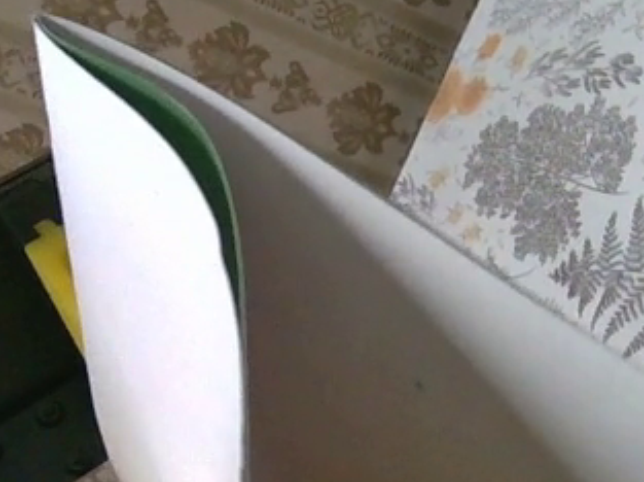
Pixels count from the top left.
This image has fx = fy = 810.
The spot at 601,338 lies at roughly 453 mm from the camera.
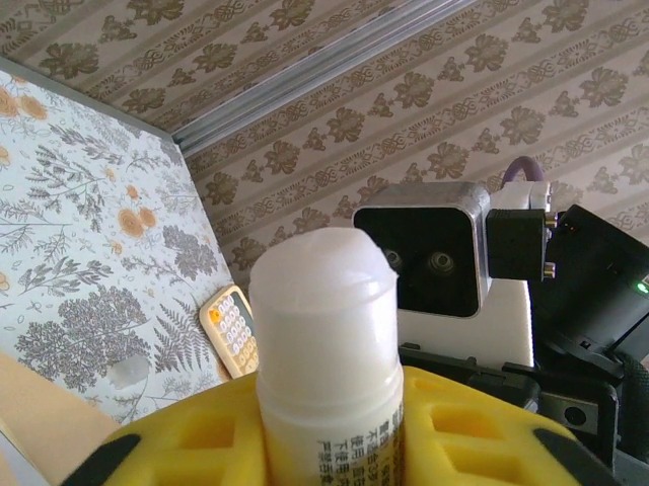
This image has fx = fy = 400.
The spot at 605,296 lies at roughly 175 mm from the camera.
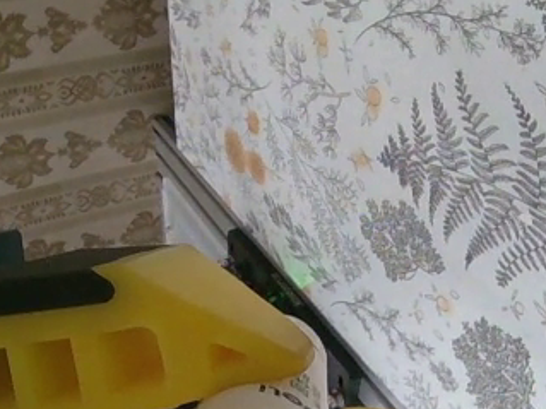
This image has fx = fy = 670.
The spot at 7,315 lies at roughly 106 mm from the camera.
